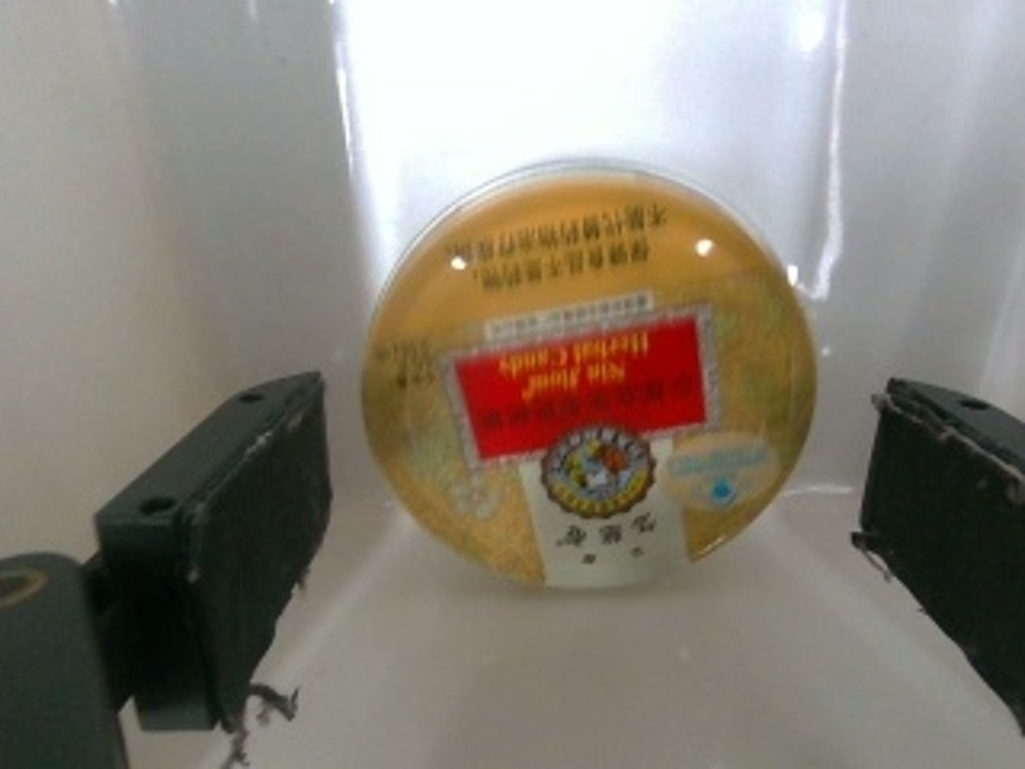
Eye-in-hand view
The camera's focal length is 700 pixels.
Operator: The round gold candy tin at column 590, row 360 — how wide is it in reality (inches)?
Robot: 2.8 inches
Operator: Find the distance between the round gold candy tin at column 590, row 360 and the camera. Measure in inches.
Robot: 4.3 inches
